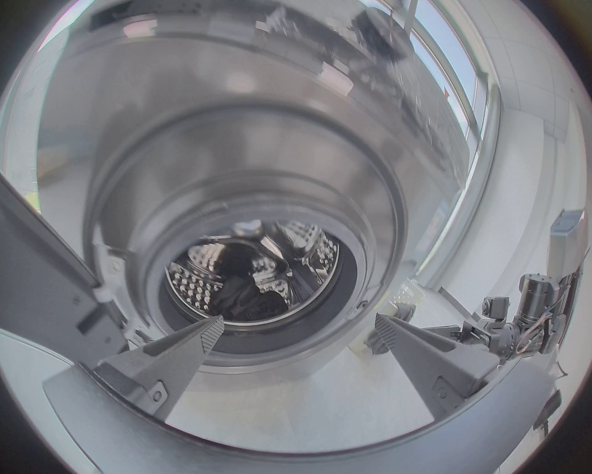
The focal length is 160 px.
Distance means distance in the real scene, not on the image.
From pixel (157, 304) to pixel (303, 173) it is 21 centimeters.
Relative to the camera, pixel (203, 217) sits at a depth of 11 centimeters.
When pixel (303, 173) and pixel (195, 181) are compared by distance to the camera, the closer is pixel (195, 181).
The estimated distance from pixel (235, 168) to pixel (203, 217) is 4 centimeters.
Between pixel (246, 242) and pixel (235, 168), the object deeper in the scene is pixel (246, 242).
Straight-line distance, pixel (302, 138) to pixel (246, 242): 40 centimeters.
